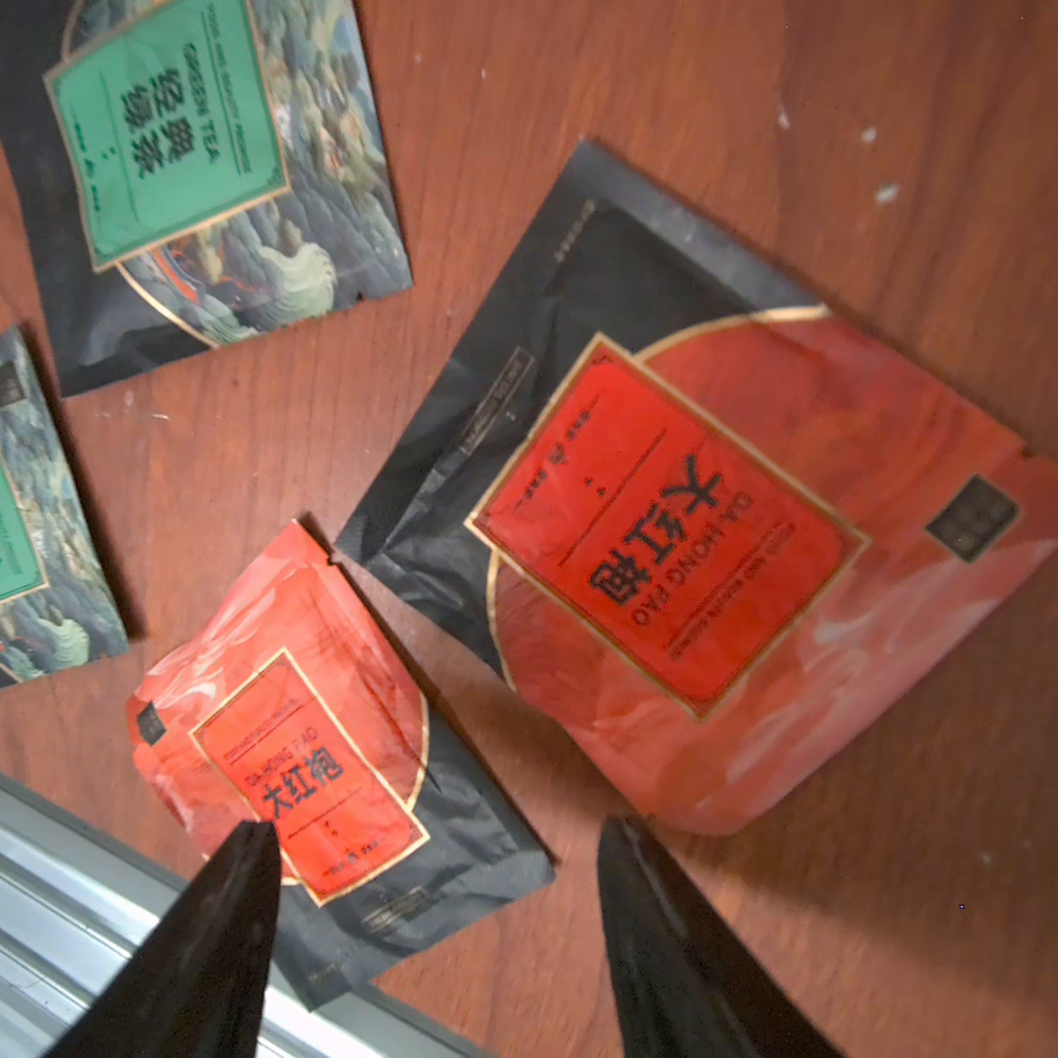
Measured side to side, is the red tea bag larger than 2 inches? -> yep
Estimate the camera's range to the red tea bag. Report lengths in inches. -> 3.9 inches
